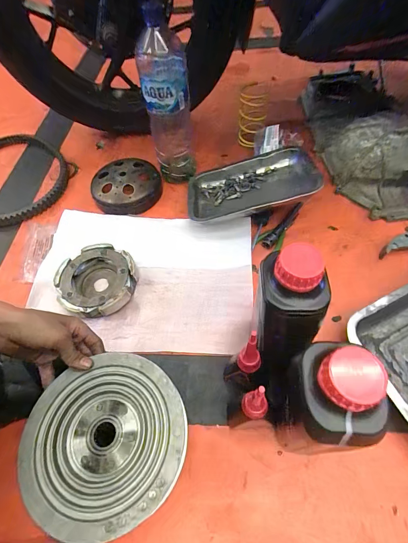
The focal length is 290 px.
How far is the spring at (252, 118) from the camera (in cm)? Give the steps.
Edge pixels: (255, 81), (250, 148)
Actual size: about 16.5 cm
Apparent size = sqrt((255 - 250)^2 + (148 - 81)^2) = 67 px
Distance from the camera = focal length * actual size / apparent size = 290 * 16.5 / 67 = 71.4 cm
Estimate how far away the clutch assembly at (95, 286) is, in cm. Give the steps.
Edge pixels: (53, 281), (138, 281)
Actual size: about 15.4 cm
Apparent size = 138 - 53 = 85 px
Distance from the camera = focal length * actual size / apparent size = 290 * 15.4 / 85 = 52.5 cm
